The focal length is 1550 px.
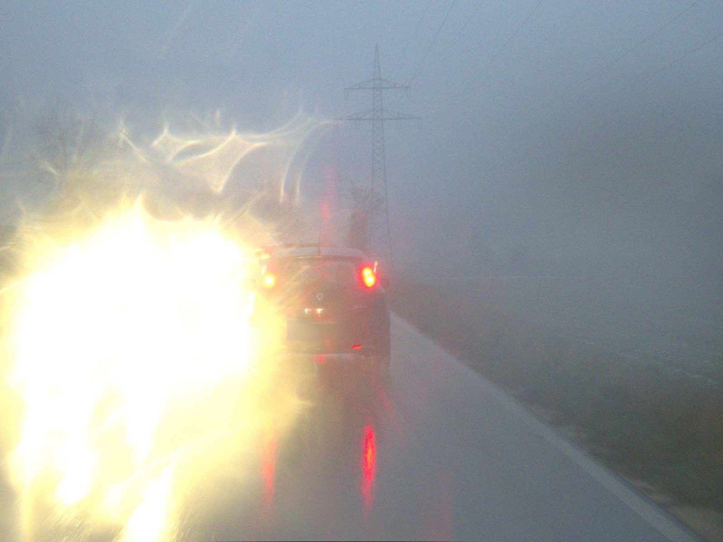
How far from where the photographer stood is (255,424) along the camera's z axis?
1692cm

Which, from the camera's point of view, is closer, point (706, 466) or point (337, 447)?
point (706, 466)

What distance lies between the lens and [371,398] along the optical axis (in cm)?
1721

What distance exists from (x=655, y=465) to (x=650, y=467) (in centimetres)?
4

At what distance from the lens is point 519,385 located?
17.0 metres

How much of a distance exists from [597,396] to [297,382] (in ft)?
11.8

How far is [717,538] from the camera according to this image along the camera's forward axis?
8391mm

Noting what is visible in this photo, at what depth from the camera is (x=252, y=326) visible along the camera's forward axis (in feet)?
55.9

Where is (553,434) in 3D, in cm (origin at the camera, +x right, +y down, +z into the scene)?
(158, 134, 1281)

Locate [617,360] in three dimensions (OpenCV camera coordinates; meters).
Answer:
(2.89, 1.00, 17.58)

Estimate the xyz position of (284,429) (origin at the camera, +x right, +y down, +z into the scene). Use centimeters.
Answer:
(-84, 173, 1705)

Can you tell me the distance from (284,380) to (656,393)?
14.2 ft

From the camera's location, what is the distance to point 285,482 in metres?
17.0

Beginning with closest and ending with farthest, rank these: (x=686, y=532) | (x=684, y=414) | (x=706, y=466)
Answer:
(x=686, y=532)
(x=706, y=466)
(x=684, y=414)

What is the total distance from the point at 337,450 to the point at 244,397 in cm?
118

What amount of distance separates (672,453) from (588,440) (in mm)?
1224

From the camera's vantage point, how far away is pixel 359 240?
1713 cm

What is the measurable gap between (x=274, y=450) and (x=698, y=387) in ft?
16.2

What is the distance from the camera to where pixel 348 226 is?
1718 centimetres

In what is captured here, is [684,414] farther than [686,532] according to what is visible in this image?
Yes

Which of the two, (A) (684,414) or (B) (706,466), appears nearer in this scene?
(B) (706,466)

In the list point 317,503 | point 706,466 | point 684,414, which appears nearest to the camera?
point 706,466

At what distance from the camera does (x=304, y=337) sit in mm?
17112
